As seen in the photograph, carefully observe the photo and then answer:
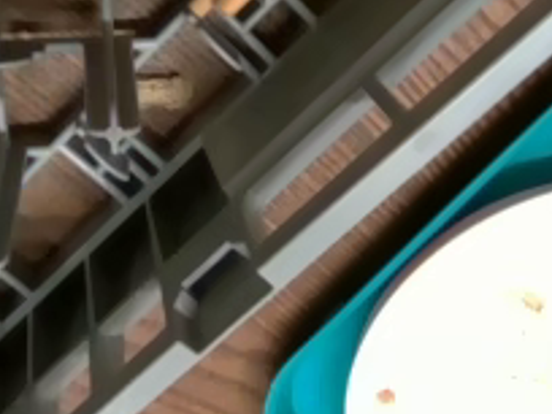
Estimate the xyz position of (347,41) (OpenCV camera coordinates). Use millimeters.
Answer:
(21, -51, 276)

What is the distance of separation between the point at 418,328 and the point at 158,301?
144 mm

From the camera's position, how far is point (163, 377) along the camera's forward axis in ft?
0.796

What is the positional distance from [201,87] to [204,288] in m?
0.086

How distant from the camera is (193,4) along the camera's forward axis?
27.0 cm

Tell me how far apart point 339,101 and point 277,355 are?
0.496 feet

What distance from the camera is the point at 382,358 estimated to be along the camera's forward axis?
0.378m

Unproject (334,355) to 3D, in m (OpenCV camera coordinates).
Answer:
(0.023, 0.062, 0.378)

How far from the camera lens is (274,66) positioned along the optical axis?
0.978ft

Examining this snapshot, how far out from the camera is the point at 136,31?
0.294 metres

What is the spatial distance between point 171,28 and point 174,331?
10.3 centimetres

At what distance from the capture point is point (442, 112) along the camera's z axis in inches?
8.81

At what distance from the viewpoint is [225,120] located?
0.987 ft

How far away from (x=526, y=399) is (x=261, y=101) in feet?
0.643

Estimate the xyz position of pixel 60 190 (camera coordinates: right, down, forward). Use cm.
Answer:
(-7.9, -0.6, 31.6)

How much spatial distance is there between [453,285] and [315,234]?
0.491 ft

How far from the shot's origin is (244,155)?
0.278m

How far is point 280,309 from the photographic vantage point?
366mm
